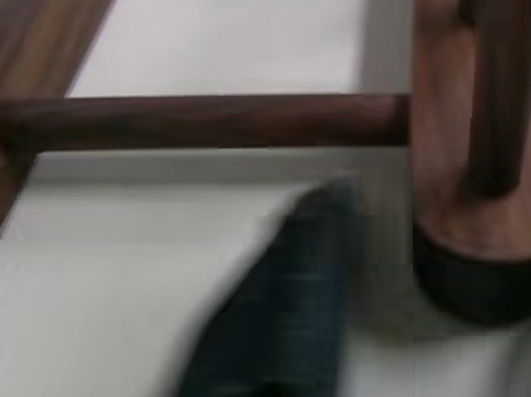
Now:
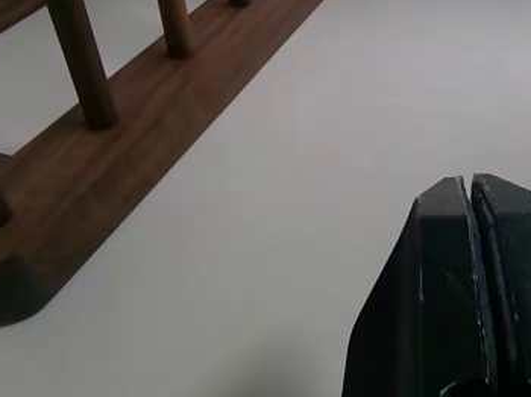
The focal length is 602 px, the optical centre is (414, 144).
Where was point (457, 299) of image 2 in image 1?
on the gripper
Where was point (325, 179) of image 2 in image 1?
hidden
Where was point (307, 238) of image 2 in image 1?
hidden
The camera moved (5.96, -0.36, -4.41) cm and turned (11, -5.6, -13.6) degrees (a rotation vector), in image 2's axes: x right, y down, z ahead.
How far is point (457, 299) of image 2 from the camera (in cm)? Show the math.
Match in image 1: it moves with the camera, so can't triangulate
Depth by eye ≈ 6.7 cm
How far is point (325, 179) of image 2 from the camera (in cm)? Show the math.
Match in image 1: hidden, so can't triangulate
Depth by eye ≈ 17.4 cm
